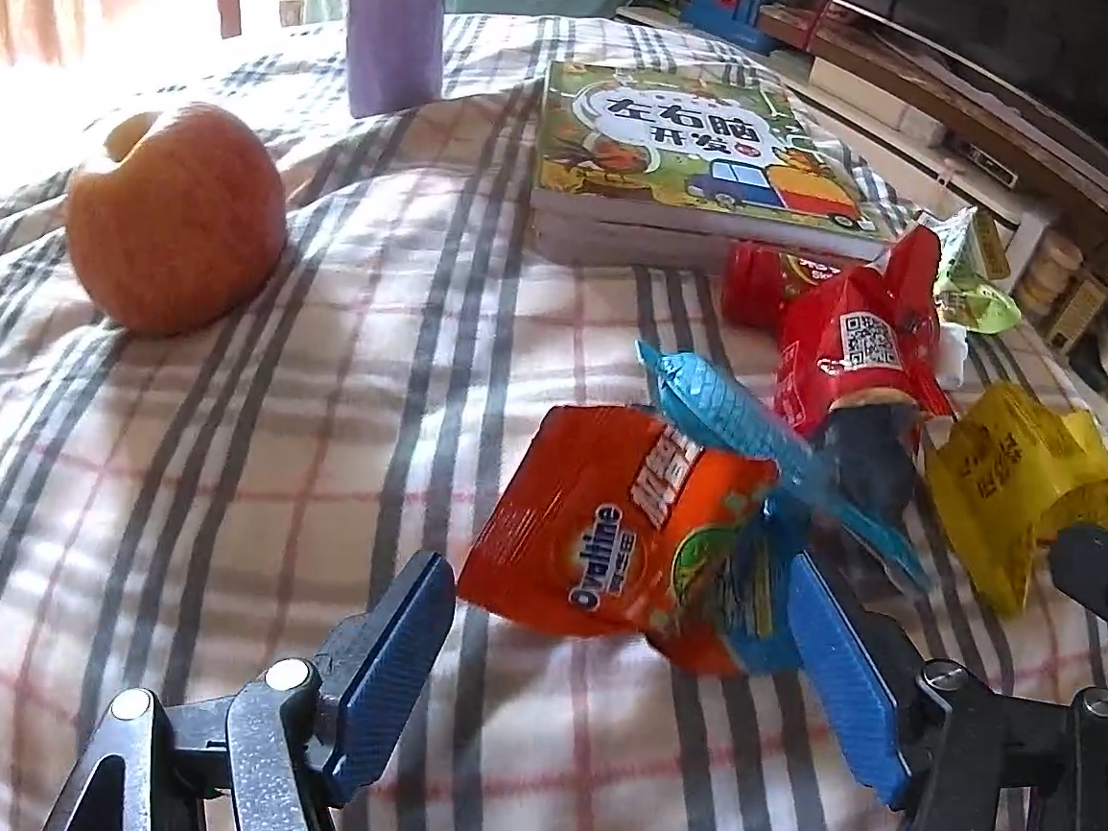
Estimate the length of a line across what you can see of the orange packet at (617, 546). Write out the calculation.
Physical size ≈ 5.4 cm
Opposite edges: (595, 635), (652, 413)
Size in pixels = √((652 − 595)² + (635 − 413)²) = 229 px
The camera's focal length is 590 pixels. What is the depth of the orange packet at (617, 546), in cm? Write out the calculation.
Depth = focal length × physical size / size in pixels = 590 × 5.4 / 229 = 13.9 cm
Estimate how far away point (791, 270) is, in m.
0.215
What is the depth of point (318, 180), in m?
0.244
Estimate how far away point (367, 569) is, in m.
0.139
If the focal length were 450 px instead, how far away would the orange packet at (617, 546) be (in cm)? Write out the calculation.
Depth = focal length × physical size / size in pixels = 450 × 5.4 / 229 = 10.6 cm
